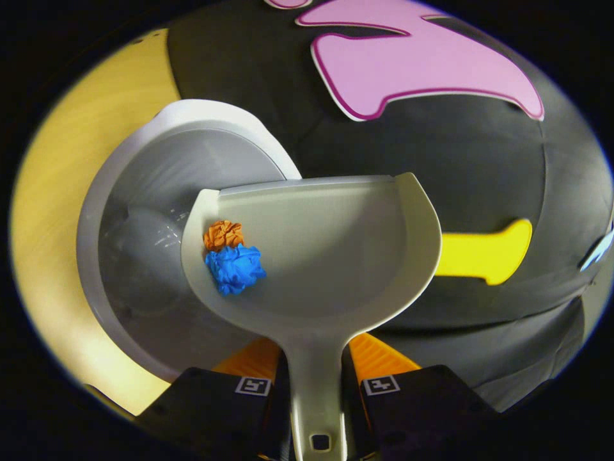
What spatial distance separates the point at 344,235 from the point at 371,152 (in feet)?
0.515

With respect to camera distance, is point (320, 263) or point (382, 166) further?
point (382, 166)

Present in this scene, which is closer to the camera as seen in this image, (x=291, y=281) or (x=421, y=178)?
(x=291, y=281)

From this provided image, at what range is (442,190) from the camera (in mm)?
243

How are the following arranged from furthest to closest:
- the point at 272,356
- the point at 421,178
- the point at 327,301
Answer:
the point at 421,178 → the point at 327,301 → the point at 272,356

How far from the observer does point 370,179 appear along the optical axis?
0.194 meters

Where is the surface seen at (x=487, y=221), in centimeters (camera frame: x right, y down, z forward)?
(28.8, -1.9, 23.1)

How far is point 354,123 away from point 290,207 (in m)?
0.167

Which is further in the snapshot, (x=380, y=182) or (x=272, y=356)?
(x=380, y=182)

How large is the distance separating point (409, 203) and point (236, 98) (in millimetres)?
315

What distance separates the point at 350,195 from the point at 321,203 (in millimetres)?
29

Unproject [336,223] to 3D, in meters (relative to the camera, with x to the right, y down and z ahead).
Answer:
(0.027, -0.007, 0.188)

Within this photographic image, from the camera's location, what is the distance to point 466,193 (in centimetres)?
22.7

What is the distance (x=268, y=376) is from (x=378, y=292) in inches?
4.46

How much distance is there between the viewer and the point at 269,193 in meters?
0.201

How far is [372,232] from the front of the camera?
182 mm

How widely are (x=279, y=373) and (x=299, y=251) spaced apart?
119 mm

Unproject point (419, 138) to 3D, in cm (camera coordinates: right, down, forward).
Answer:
(14.8, -14.1, 21.7)

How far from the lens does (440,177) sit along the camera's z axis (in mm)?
235

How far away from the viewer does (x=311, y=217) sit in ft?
0.629

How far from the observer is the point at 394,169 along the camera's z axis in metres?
0.256

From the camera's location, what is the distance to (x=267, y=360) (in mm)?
92

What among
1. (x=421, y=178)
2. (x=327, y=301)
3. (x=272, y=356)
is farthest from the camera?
(x=421, y=178)
